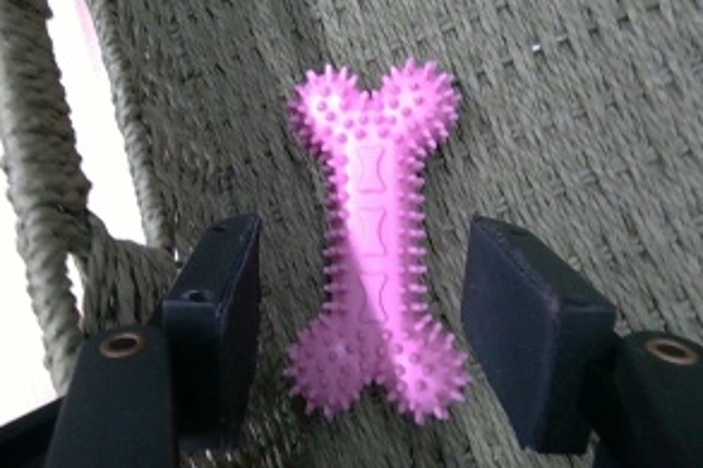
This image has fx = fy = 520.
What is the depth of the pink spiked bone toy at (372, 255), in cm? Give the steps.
Real size ≈ 9.2 cm
Edge pixels: (367, 93), (376, 381)
Size in the image = √((376 - 367)² + (381 - 93)²) = 288 px
Distance = focal length × real size / size in the image = 520 × 9.2 / 288 = 16.6 cm
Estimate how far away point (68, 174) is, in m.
0.100
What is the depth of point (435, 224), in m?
0.189
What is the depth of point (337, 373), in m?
0.162
